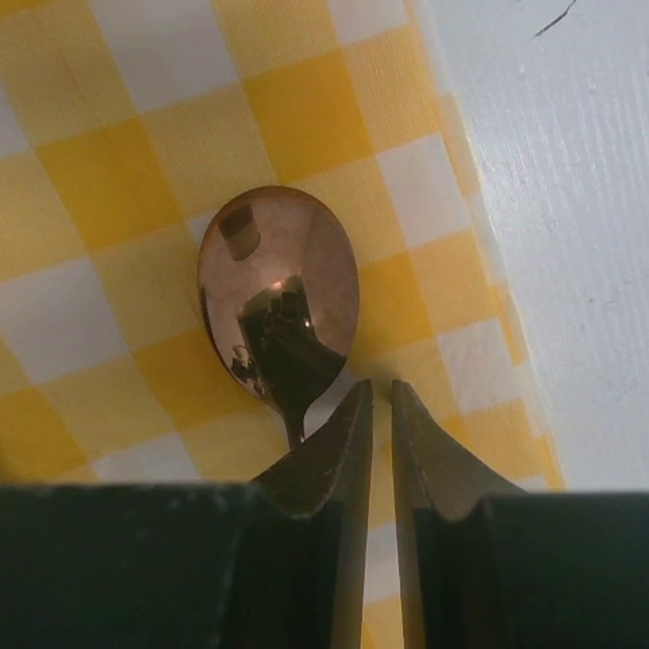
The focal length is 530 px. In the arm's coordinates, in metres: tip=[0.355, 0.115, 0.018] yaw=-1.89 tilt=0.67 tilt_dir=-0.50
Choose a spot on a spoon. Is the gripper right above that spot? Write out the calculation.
Spoon: at (277, 267)
Going straight down, the gripper lands at: (380, 393)
Offset right in the image ≈ -0.026 m
Offset up in the image ≈ 0.037 m
Image right, in the arm's axes = (cos(yaw), sin(yaw)) = (cos(-1.89), sin(-1.89)) = (-0.314, -0.949)
Image up, in the arm's axes = (-sin(yaw), cos(yaw)) = (0.949, -0.314)
Move = offset right × image right + offset up × image up = -0.026 × (-0.314, -0.949) + 0.037 × (0.949, -0.314) = (0.043, 0.013) m
New position = tip + move = (0.355, 0.115) + (0.043, 0.013) = (0.398, 0.128) m
Distance to move = √(0.043² + 0.013²) = 0.045 m
Lined up (within 0.02 m)? 0.045 ≥ 0.02, so no
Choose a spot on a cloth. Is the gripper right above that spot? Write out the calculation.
Cloth: at (111, 121)
Going straight down, the gripper lands at: (380, 393)
Offset right in the image ≈ -0.063 m
Offset up in the image ≈ 0.072 m
Image right, in the arm's axes = (cos(yaw), sin(yaw)) = (cos(-1.89), sin(-1.89)) = (-0.314, -0.949)
Image up, in the arm's axes = (-sin(yaw), cos(yaw)) = (0.949, -0.314)
Move = offset right × image right + offset up × image up = -0.063 × (-0.314, -0.949) + 0.072 × (0.949, -0.314) = (0.088, 0.037) m
New position = tip + move = (0.355, 0.115) + (0.088, 0.037) = (0.443, 0.152) m
Distance to move = √(0.088² + 0.037²) = 0.095 m
Lined up (within 0.02 m)? 0.095 ≥ 0.02, so no
